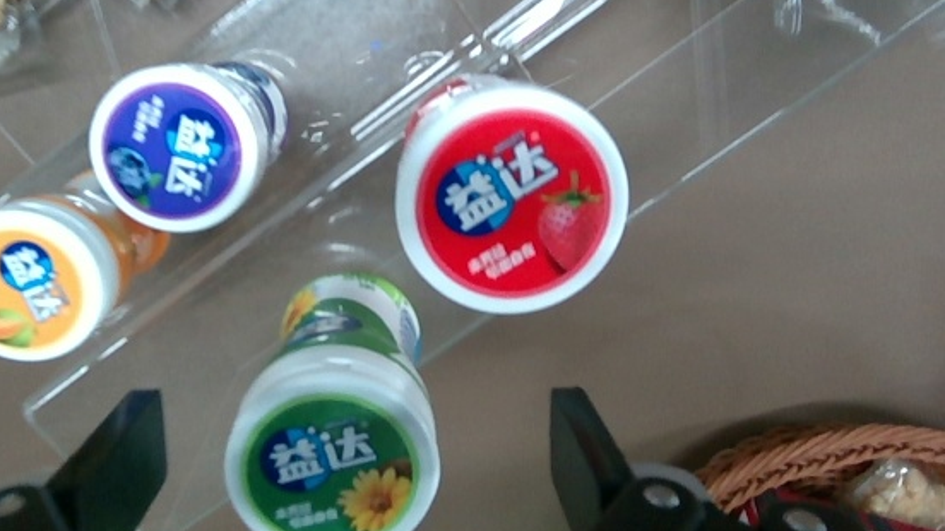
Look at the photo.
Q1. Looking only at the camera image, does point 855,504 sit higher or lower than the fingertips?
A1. lower

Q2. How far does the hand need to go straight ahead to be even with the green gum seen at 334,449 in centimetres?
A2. 0.8

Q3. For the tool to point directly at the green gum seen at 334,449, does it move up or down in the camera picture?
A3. down

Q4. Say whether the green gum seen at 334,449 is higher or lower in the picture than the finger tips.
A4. lower

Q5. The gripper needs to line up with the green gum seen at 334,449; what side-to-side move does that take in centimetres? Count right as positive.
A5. -0.8

